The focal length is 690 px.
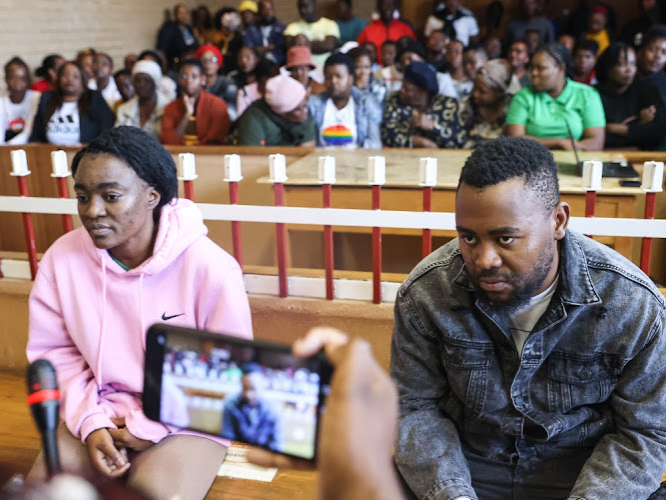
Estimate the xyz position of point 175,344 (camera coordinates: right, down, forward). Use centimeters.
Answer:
(-22, 13, 97)

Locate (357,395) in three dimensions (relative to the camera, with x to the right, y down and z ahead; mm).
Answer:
(25, 145, 690)

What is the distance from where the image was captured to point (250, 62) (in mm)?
6107

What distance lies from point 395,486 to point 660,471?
1127 millimetres

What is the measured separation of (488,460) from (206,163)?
264cm

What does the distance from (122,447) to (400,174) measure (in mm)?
1998

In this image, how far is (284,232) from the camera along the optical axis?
2500mm

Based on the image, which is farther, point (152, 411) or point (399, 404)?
point (399, 404)

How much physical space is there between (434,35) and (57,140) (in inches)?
131

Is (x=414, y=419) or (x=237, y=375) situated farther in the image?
(x=414, y=419)

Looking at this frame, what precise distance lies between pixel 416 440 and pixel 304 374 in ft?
2.74

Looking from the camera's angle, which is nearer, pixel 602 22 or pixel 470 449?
pixel 470 449

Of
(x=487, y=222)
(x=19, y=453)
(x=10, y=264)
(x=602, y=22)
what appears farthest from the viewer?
(x=602, y=22)

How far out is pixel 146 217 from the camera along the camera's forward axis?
1.87m

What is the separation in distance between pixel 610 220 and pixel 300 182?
4.78 ft

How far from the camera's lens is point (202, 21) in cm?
909

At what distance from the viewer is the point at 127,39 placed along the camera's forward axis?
815 centimetres

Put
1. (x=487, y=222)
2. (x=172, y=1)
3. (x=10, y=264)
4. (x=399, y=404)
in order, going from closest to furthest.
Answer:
(x=487, y=222) → (x=399, y=404) → (x=10, y=264) → (x=172, y=1)

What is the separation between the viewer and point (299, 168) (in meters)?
3.49

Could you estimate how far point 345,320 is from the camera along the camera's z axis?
2473 millimetres

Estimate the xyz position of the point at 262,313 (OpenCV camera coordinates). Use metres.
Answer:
(-0.26, 0.23, 2.56)

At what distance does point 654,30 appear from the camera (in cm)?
464

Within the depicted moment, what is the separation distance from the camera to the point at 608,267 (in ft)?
5.09
